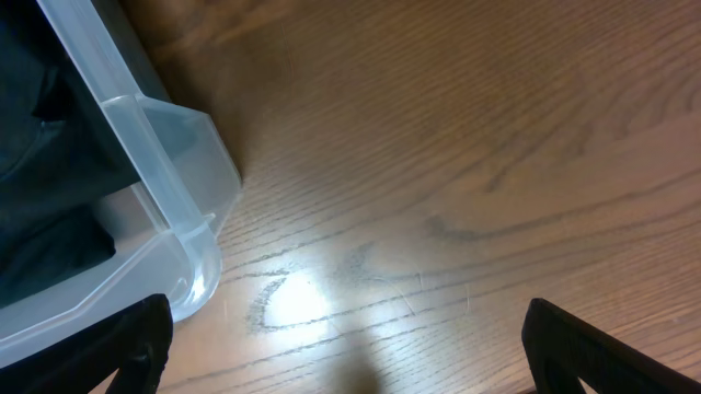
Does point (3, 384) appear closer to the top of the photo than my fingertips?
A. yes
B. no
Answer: B
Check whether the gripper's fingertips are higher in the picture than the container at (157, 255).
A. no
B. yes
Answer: A
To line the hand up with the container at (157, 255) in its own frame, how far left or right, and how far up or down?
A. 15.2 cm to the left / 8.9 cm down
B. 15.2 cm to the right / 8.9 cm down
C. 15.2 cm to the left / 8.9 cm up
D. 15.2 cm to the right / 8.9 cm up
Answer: A
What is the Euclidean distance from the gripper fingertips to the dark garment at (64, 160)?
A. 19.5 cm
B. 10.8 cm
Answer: A
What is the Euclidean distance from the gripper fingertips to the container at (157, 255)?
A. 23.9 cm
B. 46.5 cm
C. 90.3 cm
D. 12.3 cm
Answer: A
